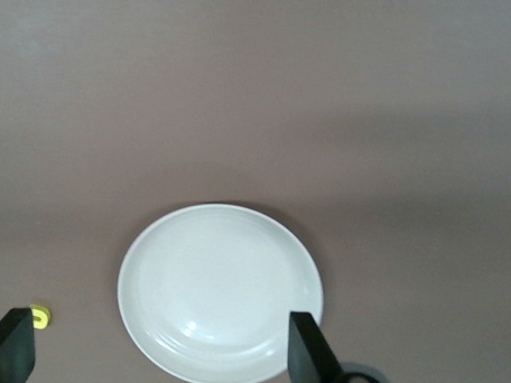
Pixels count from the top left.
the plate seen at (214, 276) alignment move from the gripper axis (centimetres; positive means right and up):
[3, -9]
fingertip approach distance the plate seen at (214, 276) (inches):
10
